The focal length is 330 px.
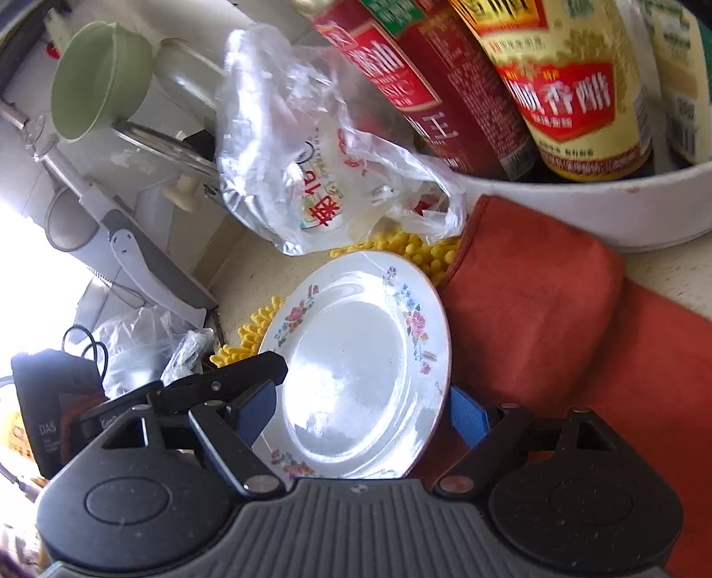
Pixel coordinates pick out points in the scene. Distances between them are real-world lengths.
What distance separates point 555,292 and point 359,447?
0.419 ft

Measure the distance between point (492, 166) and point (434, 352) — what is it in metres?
0.096

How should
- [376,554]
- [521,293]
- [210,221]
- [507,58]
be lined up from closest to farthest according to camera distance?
[376,554]
[507,58]
[521,293]
[210,221]

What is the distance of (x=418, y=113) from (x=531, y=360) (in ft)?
0.397

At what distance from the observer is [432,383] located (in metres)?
0.149

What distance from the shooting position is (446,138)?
0.458 ft

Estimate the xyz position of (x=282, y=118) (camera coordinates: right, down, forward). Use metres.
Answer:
(-0.038, -0.093, 0.140)

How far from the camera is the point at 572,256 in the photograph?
127mm

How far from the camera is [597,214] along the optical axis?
111 millimetres

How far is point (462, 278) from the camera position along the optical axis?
0.554 feet

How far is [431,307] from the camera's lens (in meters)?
0.163

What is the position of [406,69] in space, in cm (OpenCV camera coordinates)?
(1.9, -9.7, 10.8)

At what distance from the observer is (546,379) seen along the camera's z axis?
0.123 meters

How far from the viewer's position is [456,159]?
0.494ft

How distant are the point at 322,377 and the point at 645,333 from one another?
7.45 inches

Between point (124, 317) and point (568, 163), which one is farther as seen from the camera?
point (124, 317)

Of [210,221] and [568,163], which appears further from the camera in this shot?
[210,221]

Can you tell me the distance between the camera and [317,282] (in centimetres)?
24.6

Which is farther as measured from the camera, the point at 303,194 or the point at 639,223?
the point at 303,194

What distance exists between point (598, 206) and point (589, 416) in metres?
0.086

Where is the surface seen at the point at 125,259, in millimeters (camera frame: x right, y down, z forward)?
(-311, -66, 358)

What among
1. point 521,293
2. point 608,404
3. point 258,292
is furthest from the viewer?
point 258,292

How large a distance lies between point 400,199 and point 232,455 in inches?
5.93
